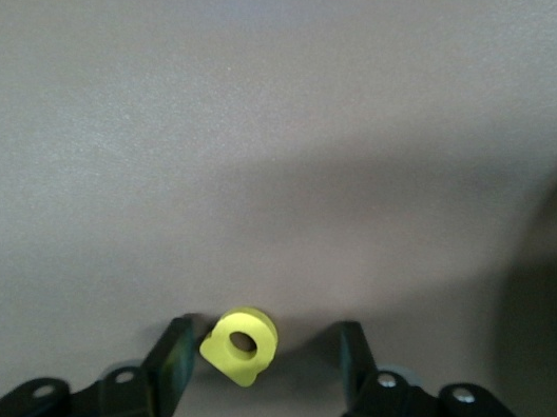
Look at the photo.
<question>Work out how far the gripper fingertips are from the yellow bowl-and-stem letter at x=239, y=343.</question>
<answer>1.4 cm</answer>
